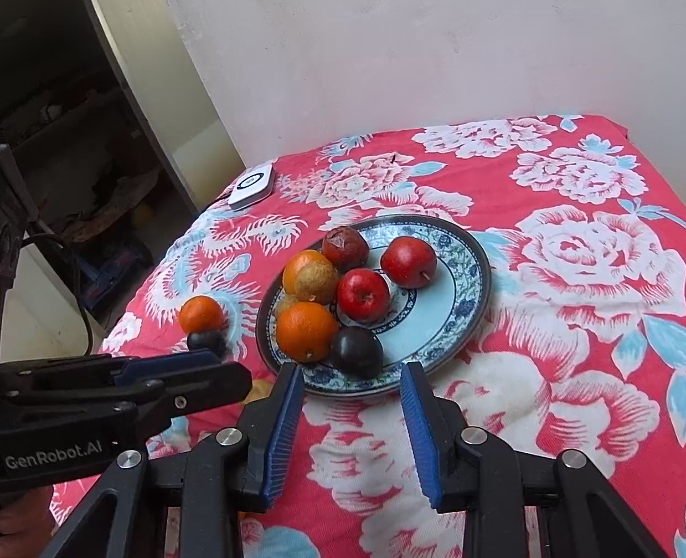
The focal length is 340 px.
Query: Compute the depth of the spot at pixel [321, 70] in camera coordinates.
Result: Roughly 402 mm.
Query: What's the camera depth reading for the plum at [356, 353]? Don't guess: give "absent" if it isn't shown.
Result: Roughly 160 mm.
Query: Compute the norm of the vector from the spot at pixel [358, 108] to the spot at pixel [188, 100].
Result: Roughly 1343 mm.
